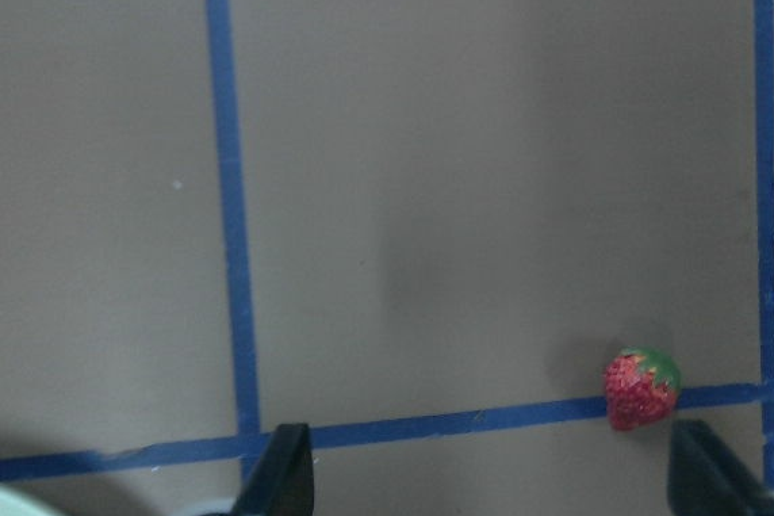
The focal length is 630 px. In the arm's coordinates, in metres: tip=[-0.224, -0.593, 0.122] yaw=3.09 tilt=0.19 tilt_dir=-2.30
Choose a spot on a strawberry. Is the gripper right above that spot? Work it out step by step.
Strawberry: pixel (642, 379)
Going straight down, the gripper lands at: (444, 362)
Error right in the image ~ 0.079 m
Error up in the image ~ -0.006 m
Image right, in the arm's axes = (cos(yaw), sin(yaw)) = (cos(3.09), sin(3.09)) = (-0.999, 0.052)
Image up, in the arm's axes = (-sin(yaw), cos(yaw)) = (-0.052, -0.999)
Move = error right * image right + error up * image up = 0.079 * (-0.999, 0.052) + (-0.006) * (-0.052, -0.999) = (-0.079, 0.010) m
Goal = tip + move = (-0.224, -0.593) + (-0.079, 0.010) = (-0.303, -0.583) m
Distance to move = sqrt((-0.079)**2 + 0.010**2) = 0.080 m
Lined up (within 0.02 m)? 0.080 >= 0.02, so no
